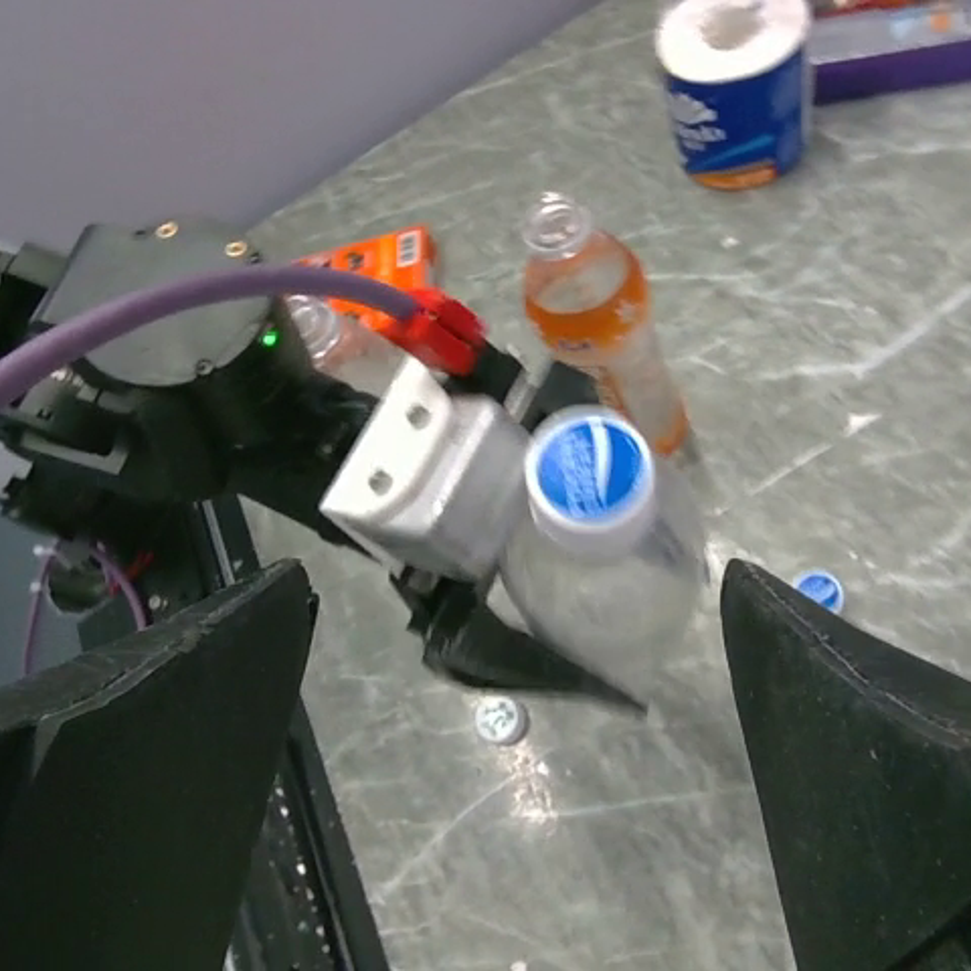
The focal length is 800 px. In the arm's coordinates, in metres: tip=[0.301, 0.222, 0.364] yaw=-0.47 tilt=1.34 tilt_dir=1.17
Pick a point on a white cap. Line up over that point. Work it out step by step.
White cap: at (591, 466)
Spot straight below the gripper: (616, 679)
Offset right in the picture ≈ 0.011 m, ignoring height (the point only appears left of the landing spot because of the viewpoint)
Offset up in the picture ≈ 0.032 m
Picture right, in the arm's axes = (cos(yaw), sin(yaw)) = (cos(-0.47), sin(-0.47)) = (0.892, -0.453)
Picture up, in the arm's axes = (-sin(yaw), cos(yaw)) = (0.453, 0.892)
Move = offset right * picture right + offset up * picture up = 0.011 * (0.892, -0.453) + 0.032 * (0.453, 0.892) = (0.024, 0.024) m
Goal = tip + move = (0.301, 0.222) + (0.024, 0.024) = (0.325, 0.246) m
Length of the move = sqrt(0.024^2 + 0.024^2) = 0.034 m
Already lined up (within 0.02 m)? 0.034 >= 0.02, so no
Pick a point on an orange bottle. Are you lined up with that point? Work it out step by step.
Orange bottle: at (587, 284)
Spot straight below the gripper: (616, 679)
Offset right in the picture ≈ -0.022 m
Offset up in the picture ≈ 0.205 m
Picture right, in the arm's axes = (cos(yaw), sin(yaw)) = (cos(-0.47), sin(-0.47)) = (0.892, -0.453)
Picture up, in the arm's axes = (-sin(yaw), cos(yaw)) = (0.453, 0.892)
Move = offset right * picture right + offset up * picture up = -0.022 * (0.892, -0.453) + 0.205 * (0.453, 0.892) = (0.073, 0.193) m
Goal = tip + move = (0.301, 0.222) + (0.073, 0.193) = (0.374, 0.415) m
Length of the move = sqrt(0.073^2 + 0.193^2) = 0.206 m
Lined up (within 0.02 m)? 0.206 >= 0.02, so no
